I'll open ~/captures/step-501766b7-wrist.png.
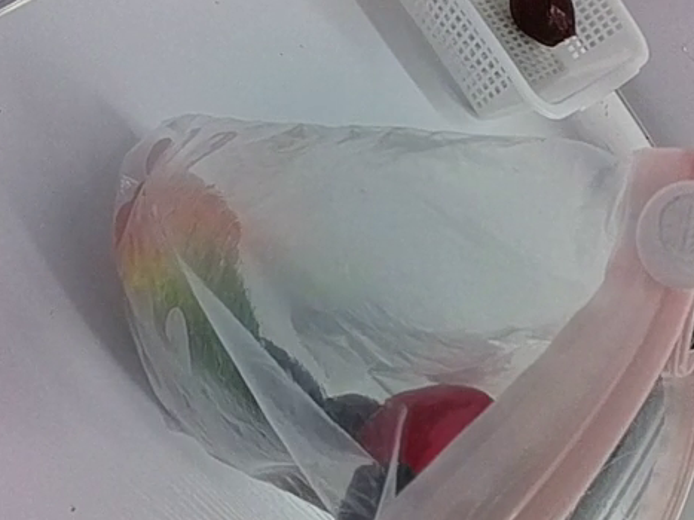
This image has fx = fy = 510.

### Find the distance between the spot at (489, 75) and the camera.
41.3 centimeters

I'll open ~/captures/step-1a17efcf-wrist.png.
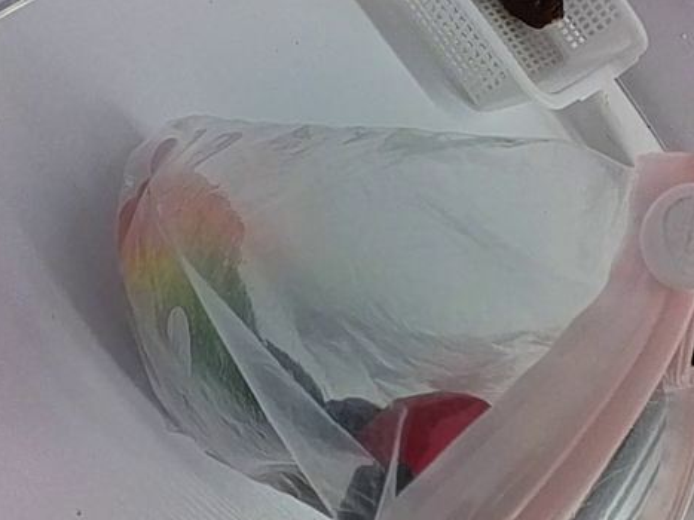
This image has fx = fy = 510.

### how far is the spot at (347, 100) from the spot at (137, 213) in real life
21.0 centimeters

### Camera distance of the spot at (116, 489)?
31.1 centimeters

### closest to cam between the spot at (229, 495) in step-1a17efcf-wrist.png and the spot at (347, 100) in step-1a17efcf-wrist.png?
the spot at (229, 495) in step-1a17efcf-wrist.png

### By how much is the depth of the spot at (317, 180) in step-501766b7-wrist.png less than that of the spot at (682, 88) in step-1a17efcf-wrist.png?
13.5 centimeters

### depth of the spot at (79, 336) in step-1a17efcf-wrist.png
32.4 centimeters

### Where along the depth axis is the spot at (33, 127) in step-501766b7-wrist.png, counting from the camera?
33.7 centimeters

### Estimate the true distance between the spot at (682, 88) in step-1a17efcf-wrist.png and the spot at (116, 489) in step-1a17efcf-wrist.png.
77.2 centimeters

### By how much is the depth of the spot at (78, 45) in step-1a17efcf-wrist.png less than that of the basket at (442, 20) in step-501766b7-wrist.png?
6.2 centimeters

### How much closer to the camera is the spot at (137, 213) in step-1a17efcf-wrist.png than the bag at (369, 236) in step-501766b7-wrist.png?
8.6 centimeters

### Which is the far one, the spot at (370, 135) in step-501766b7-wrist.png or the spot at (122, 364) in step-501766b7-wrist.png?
the spot at (370, 135) in step-501766b7-wrist.png

